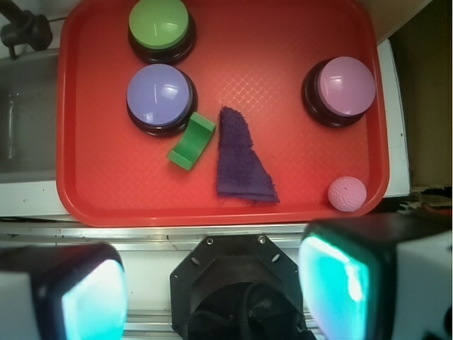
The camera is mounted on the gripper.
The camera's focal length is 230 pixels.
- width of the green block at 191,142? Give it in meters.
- ~0.031 m
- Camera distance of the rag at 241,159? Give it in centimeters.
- ~27.7 cm
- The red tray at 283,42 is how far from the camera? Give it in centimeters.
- ~29.6 cm
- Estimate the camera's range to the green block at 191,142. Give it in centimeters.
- ~27.9 cm
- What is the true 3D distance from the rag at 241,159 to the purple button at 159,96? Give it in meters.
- ~0.117 m
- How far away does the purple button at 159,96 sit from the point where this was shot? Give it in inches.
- ~10.2 in
